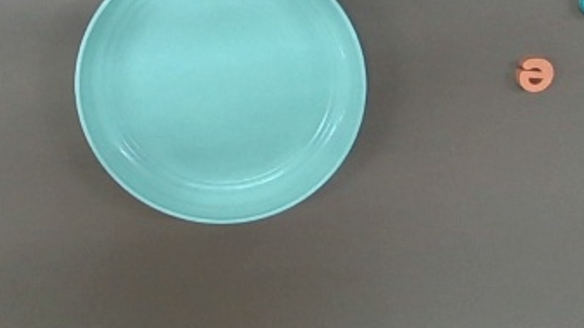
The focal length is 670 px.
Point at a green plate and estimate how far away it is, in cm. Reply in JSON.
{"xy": [220, 65], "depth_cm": 47.4}
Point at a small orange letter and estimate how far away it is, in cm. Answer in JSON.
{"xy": [536, 72], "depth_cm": 48.2}
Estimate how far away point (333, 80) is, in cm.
47.2
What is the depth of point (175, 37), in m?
0.467
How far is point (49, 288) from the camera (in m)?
0.530
